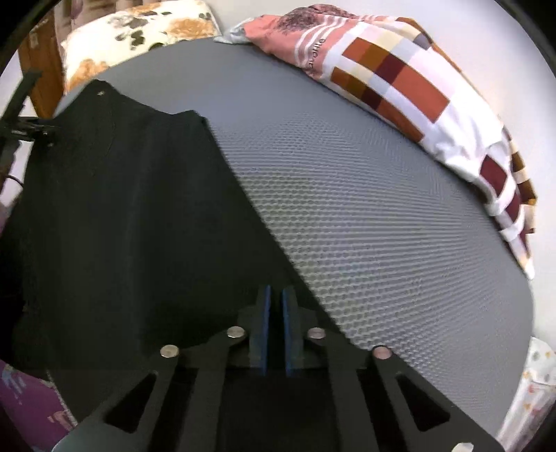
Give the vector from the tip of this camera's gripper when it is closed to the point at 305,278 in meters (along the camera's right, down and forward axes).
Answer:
(0.018, -0.007, 0.018)

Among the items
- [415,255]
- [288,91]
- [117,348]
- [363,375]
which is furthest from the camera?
[288,91]

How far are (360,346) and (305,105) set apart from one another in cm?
29.2

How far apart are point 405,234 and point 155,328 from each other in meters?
0.219

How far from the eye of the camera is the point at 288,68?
332 mm

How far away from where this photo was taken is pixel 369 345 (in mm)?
131

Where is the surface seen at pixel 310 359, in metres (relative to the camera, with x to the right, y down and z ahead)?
(0.012, 0.045, 0.069)

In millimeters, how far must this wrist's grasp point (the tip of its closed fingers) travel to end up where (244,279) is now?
25

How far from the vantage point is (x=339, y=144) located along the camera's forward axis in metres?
0.224

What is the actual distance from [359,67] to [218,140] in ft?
0.773

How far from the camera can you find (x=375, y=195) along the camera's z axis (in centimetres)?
19.5

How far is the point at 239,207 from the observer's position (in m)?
0.158

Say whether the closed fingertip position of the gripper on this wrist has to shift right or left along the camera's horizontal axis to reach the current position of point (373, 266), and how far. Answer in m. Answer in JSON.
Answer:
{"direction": "right", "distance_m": 0.076}

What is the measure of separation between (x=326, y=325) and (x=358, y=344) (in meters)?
0.031

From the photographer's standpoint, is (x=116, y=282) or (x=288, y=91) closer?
(x=116, y=282)

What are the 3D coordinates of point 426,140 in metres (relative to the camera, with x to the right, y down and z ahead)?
(0.217, -0.140, 0.233)

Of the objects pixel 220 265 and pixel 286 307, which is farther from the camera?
pixel 220 265

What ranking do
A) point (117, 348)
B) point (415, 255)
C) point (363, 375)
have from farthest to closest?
point (415, 255), point (117, 348), point (363, 375)

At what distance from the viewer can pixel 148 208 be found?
141mm

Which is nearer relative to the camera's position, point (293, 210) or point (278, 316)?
point (278, 316)

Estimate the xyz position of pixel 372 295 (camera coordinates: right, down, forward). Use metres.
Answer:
(0.073, 0.045, 0.149)

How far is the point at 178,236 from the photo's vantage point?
13.8 centimetres

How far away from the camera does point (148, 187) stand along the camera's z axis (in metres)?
0.149

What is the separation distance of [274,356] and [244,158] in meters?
0.168

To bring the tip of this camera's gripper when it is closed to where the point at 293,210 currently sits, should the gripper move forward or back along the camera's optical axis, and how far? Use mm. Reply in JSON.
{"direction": "forward", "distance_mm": 44}

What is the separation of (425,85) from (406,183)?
0.160m

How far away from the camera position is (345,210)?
18.1 centimetres
